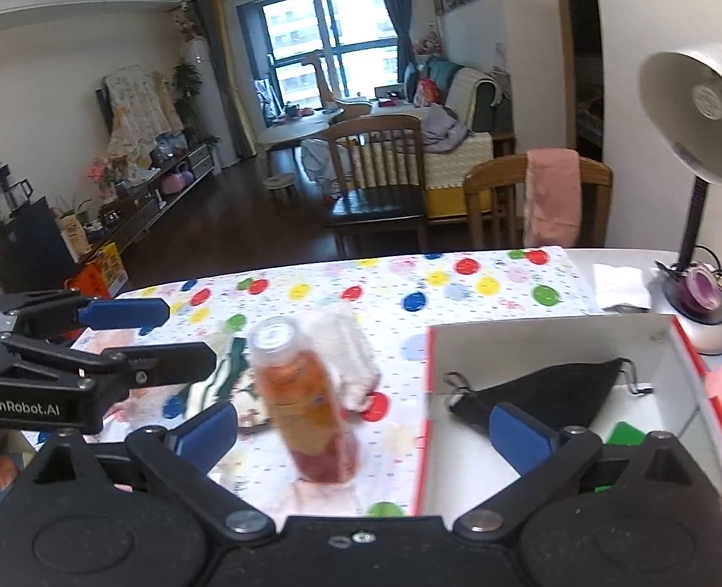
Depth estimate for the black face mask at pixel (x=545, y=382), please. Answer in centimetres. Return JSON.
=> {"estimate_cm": 32.0}
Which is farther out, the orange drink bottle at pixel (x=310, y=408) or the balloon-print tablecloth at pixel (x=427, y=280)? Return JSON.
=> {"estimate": "balloon-print tablecloth"}
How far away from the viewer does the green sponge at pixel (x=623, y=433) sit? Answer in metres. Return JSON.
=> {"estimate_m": 0.306}
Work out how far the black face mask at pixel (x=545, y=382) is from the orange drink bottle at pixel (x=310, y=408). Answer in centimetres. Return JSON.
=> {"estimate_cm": 20.4}
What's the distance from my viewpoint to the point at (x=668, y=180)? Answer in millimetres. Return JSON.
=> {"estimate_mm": 635}
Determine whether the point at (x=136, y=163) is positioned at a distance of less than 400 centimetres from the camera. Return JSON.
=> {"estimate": true}
